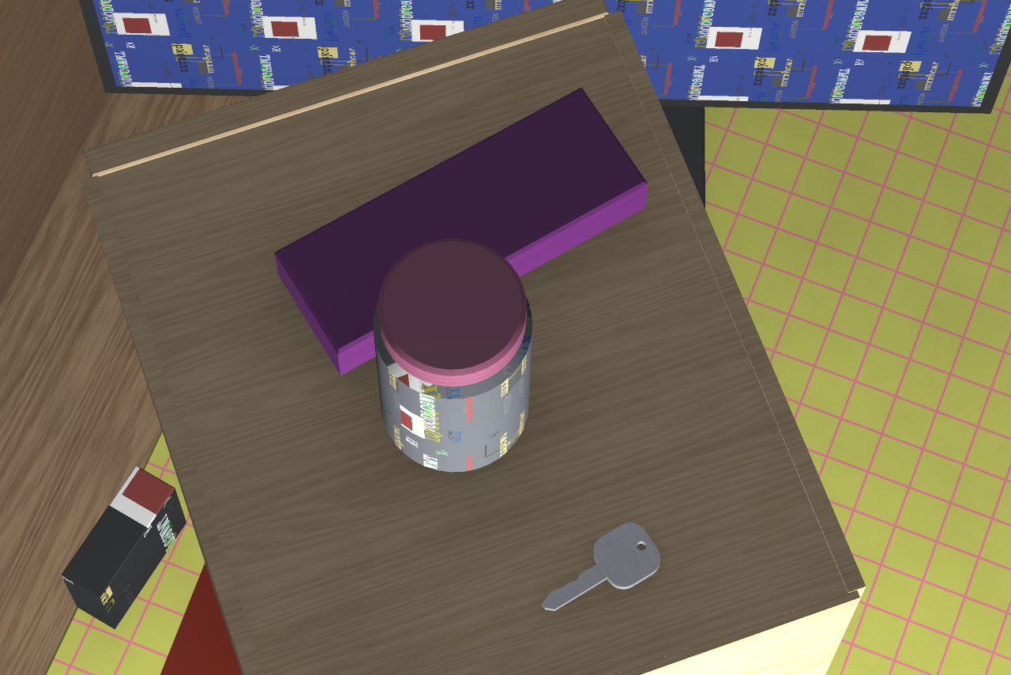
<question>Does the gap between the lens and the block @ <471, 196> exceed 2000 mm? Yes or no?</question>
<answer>No</answer>
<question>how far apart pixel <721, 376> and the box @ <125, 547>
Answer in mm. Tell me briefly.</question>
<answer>627 mm or so.</answer>
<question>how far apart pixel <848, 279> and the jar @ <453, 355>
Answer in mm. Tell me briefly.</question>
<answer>Roughly 831 mm in a straight line.</answer>
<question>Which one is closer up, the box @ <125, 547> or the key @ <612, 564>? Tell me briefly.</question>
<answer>The key is the nearer one.</answer>
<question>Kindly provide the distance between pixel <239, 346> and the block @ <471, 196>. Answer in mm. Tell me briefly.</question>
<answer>Best guess: 118 mm.</answer>
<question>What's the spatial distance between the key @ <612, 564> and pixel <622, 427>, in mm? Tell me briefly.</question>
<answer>The distance is about 62 mm.</answer>
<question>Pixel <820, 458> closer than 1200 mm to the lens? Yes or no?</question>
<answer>No</answer>
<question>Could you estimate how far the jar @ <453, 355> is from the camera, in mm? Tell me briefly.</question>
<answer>About 1022 mm.</answer>
